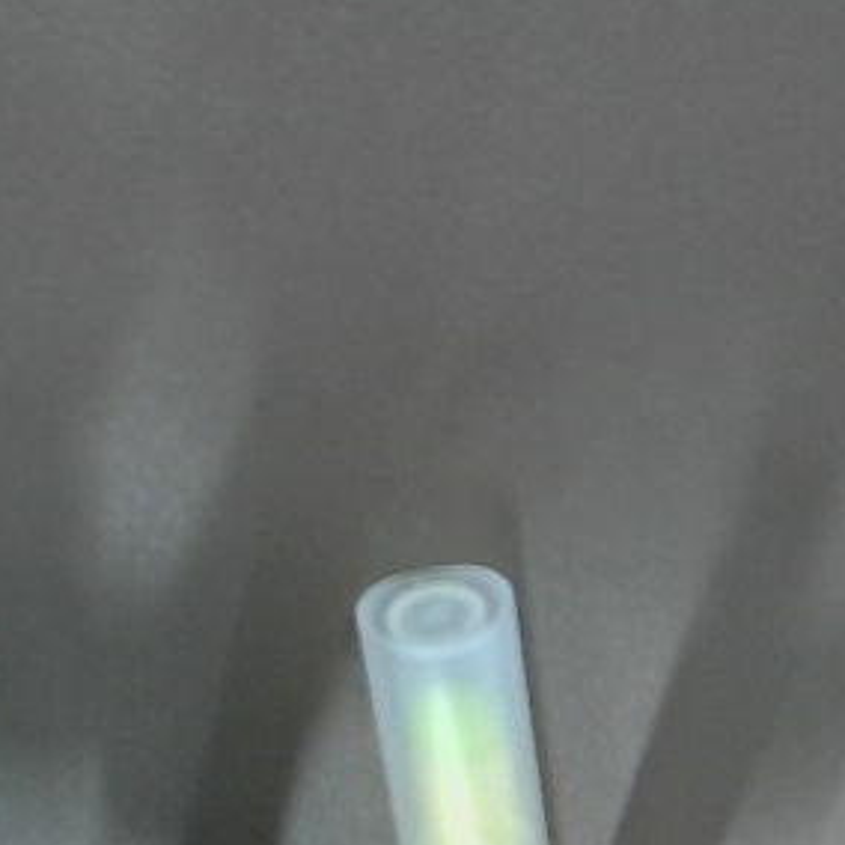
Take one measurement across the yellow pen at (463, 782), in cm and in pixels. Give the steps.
Real size ≈ 1.5 cm
Opposite edges: (390, 793), (538, 772)
Apparent size = √((538 − 390)² + (793 − 772)²) = 149 px
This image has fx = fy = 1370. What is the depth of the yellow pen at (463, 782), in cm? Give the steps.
Depth = focal length × real size / apparent size = 1370 × 1.5 / 149 = 13.8 cm
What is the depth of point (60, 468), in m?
0.136
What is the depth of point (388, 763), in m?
0.141
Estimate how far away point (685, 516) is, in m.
0.140
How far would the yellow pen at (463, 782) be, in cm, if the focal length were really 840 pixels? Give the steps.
Depth = focal length × real size / apparent size = 840 × 1.5 / 149 = 8.5 cm
